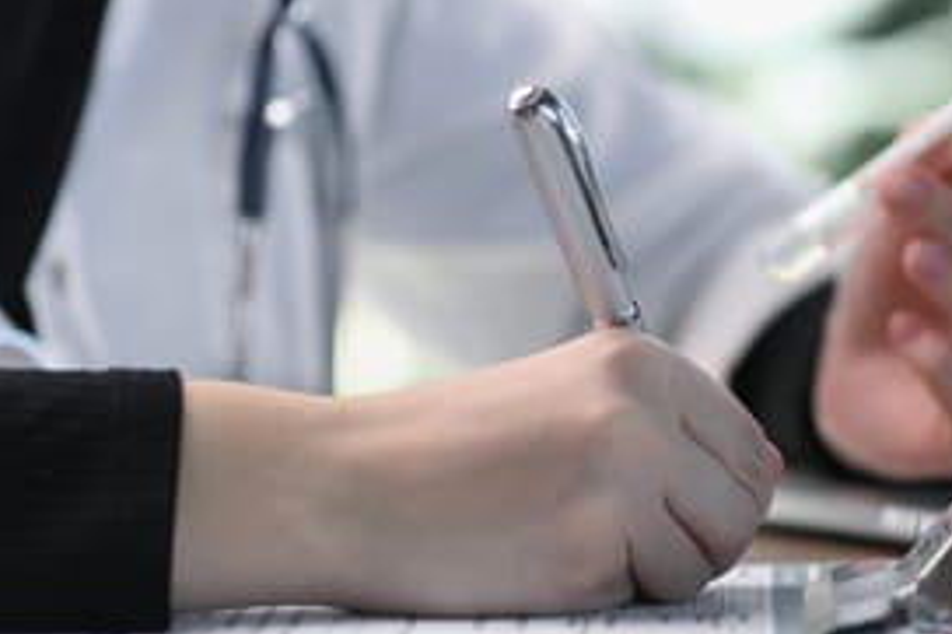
Q1. How far back from the lens is the clipboard metal clip @ (932, 572), in cm? No need to be exact.
A1. 111 cm

Q2. How far back from the lens is point (617, 460), in cm? No need to be exact.
A2. 114 cm

Q3. How far back from the lens is the test tube @ (946, 120), in cm? No need to be exact.
A3. 141 cm

Q4. How far back from the lens is the silver pen @ (575, 204), in cm? No need to be exact.
A4. 116 cm

Q5. How far back from the lens is point (232, 576), in cm? No need to be exact.
A5. 112 cm

Q6. How far back from the lens is point (155, 99), in cm? No need to be exact.
A6. 160 cm

Q7. Where along the depth axis is point (22, 576), counting from the camera, in cm? No need to be exact.
A7. 111 cm

Q8. How far apart, point to point, are the test tube @ (946, 120) and point (155, 99), in cm? No need to be exact.
A8. 33 cm

